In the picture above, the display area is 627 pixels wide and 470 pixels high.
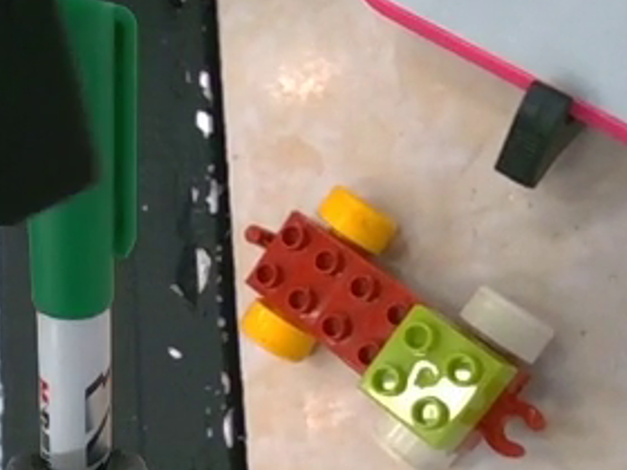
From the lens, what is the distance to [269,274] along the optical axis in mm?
349

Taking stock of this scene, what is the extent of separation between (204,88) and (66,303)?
29.5 cm

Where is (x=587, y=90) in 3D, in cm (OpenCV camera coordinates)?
(7.7, -4.1, 30.9)

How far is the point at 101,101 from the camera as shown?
0.12 metres

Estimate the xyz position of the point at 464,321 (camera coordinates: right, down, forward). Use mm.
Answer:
(49, 30, 343)

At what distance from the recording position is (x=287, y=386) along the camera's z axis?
14.51 inches

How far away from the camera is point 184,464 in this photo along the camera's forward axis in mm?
378

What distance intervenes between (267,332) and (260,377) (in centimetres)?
3.1

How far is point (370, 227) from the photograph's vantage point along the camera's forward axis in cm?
34.4

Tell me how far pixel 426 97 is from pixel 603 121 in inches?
2.94

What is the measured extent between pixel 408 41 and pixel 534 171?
84mm

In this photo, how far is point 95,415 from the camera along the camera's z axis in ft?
0.43

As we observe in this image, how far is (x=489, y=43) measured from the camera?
32.5cm

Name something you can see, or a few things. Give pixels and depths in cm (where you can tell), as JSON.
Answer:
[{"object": "green cap", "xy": [79, 227]}, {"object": "white marker", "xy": [75, 417], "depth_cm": 12.9}]

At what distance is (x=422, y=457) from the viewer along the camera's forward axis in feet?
1.03
